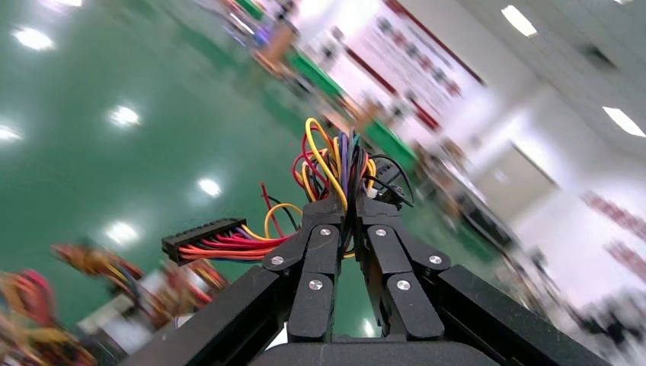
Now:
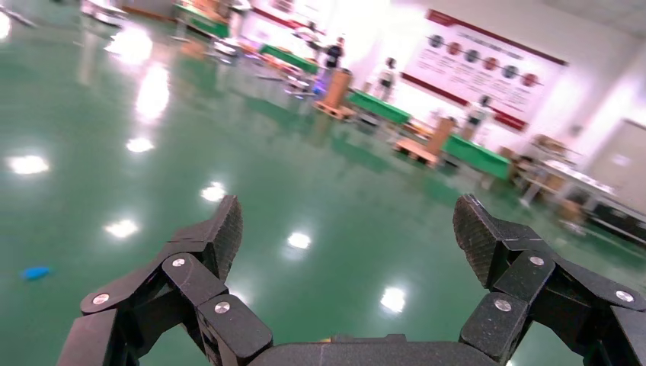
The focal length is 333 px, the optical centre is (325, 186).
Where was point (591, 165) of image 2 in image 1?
[478, 176]
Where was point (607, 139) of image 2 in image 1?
[494, 156]
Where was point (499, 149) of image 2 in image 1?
[411, 142]
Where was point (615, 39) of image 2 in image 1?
[522, 74]
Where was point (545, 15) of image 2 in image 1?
[478, 34]
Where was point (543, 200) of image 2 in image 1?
[436, 197]
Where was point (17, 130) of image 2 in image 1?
out of view
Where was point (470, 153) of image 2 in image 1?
[386, 140]
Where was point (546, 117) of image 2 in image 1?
[456, 125]
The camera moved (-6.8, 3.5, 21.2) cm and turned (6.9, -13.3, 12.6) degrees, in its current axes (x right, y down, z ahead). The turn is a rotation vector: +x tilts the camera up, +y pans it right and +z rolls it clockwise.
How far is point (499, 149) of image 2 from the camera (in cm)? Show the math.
In image 1: (411, 142)
Lens distortion: small
With the camera's turn undone = (411, 142) rotated by (-6.9, 13.3, -12.6) degrees = (490, 152)
Disparity in x = 490 - 499 = -9 px, too small to triangulate
Depth by eye ≈ 616.3 cm
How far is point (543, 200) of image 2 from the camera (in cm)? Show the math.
In image 1: (436, 197)
Lens distortion: small
With the camera's turn undone = (436, 197) rotated by (-6.9, 13.3, -12.6) degrees = (536, 204)
Disparity in x = 536 - 543 = -7 px, too small to triangulate
Depth by eye ≈ 578.9 cm
